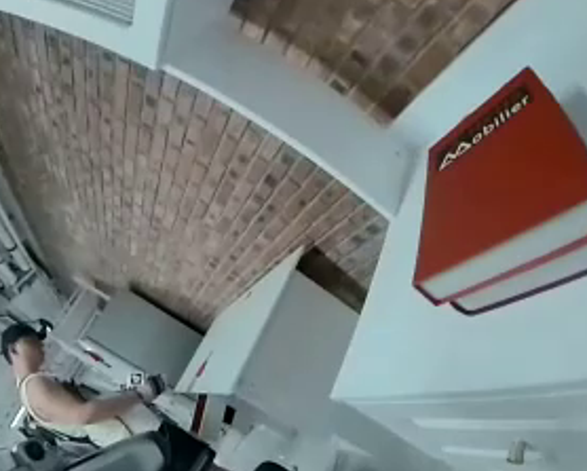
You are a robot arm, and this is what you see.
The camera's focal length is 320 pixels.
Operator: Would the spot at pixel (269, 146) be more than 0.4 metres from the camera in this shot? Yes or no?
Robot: yes
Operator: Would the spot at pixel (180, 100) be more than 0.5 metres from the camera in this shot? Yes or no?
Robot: yes
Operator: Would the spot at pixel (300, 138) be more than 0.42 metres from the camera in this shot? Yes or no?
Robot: yes
